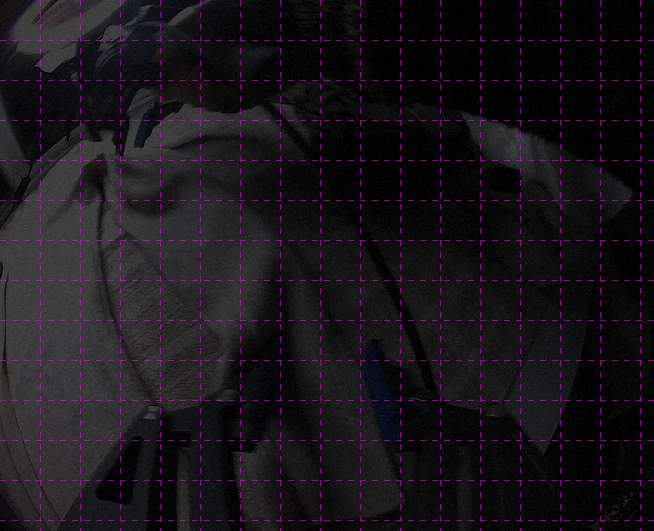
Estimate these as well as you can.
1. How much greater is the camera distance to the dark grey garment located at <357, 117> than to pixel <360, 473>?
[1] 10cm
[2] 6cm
1
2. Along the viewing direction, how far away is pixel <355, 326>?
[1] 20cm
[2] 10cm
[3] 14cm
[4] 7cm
3
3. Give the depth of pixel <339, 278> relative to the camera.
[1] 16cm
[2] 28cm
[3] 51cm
1
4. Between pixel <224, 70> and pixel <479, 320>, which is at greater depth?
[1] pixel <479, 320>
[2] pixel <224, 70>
1
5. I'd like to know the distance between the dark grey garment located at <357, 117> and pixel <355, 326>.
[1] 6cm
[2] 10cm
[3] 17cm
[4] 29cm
3
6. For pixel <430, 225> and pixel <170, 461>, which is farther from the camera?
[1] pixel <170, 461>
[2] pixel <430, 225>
2
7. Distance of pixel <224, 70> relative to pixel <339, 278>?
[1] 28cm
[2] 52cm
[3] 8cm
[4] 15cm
4
